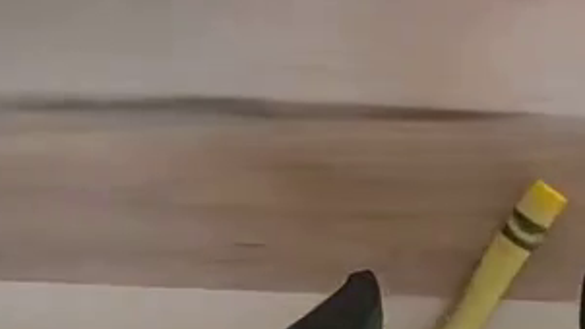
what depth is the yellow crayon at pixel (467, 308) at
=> 139 mm
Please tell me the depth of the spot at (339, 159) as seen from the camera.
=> 138 mm
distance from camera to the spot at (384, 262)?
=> 141 mm
